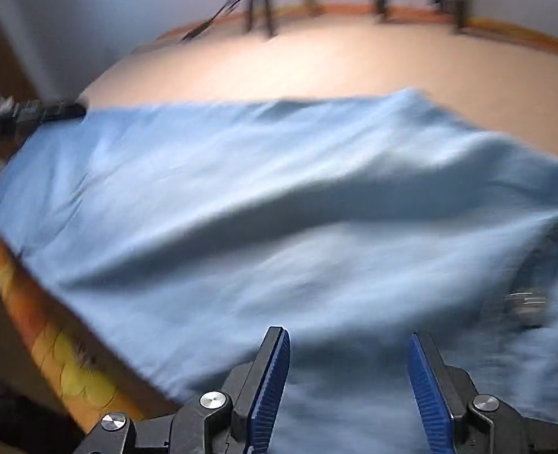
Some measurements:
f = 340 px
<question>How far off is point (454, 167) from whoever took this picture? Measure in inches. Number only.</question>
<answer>7.4</answer>
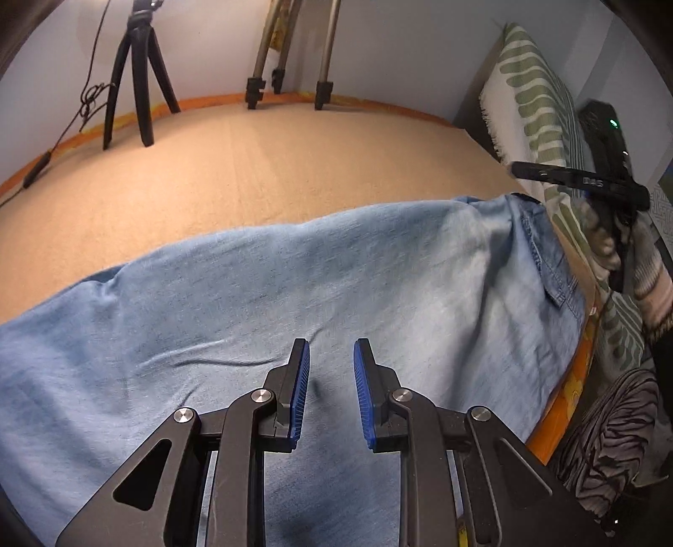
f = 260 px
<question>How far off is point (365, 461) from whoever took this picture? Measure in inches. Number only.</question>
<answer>4.4</answer>
